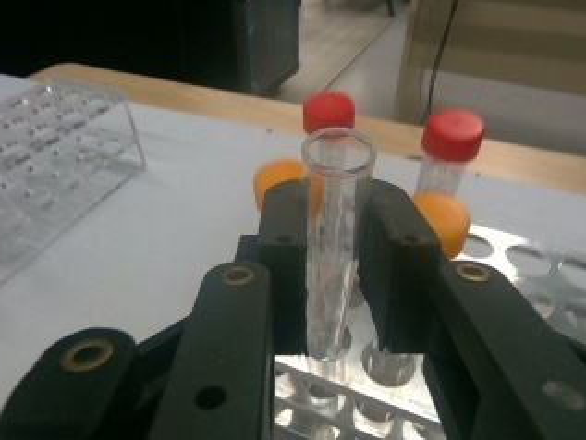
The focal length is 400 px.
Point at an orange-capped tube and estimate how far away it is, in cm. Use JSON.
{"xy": [446, 213], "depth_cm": 11.8}
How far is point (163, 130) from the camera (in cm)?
40.8
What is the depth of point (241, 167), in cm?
35.9
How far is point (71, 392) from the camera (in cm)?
5.1
